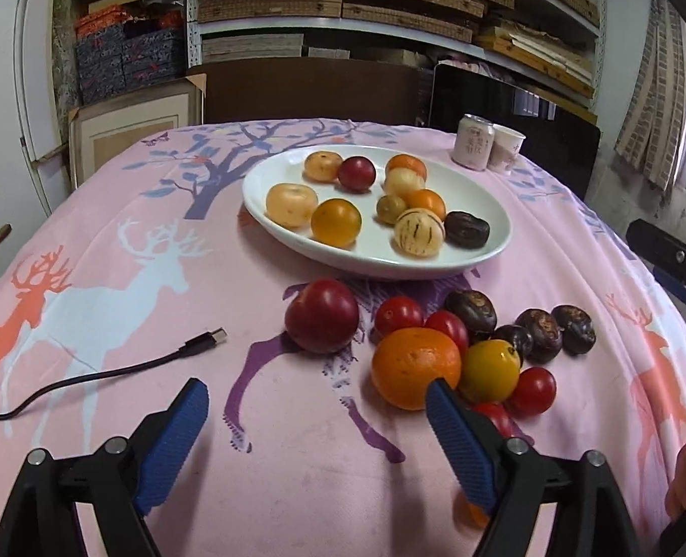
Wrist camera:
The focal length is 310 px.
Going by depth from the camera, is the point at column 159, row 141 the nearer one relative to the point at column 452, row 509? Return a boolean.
False
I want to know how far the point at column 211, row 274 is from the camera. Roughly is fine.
0.22 metres.
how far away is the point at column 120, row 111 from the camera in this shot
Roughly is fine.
0.86 metres.
